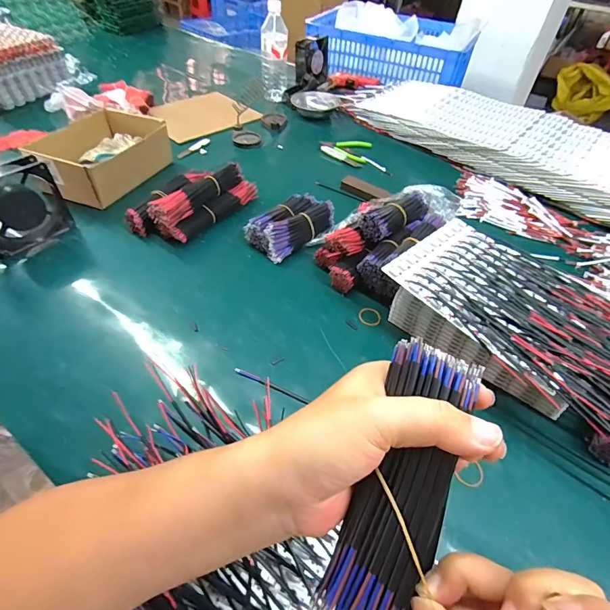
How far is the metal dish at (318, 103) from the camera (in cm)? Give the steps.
Edges: (290, 101), (340, 101)
Physical size ≈ 13.7 cm
Apparent size = 340 − 290 = 50 px
Focal length ≈ 390 px
Depth = focal length × physical size ÷ apparent size = 390 × 13.7 ÷ 50 = 106.9 cm
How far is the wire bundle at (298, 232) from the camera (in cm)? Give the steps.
Edges: (267, 250), (332, 205)
Physical size ≈ 13.8 cm
Apparent size = √((332 − 267)² + (250 − 205)²) = 79 px
Depth = focal length × physical size ÷ apparent size = 390 × 13.8 ÷ 79 = 68.1 cm
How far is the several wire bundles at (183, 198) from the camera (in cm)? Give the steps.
Edges: (133, 234), (239, 166)
Physical size ≈ 22.7 cm
Apparent size = √((239 − 133)² + (234 − 166)²) = 126 px
Depth = focal length × physical size ÷ apparent size = 390 × 22.7 ÷ 126 = 70.3 cm
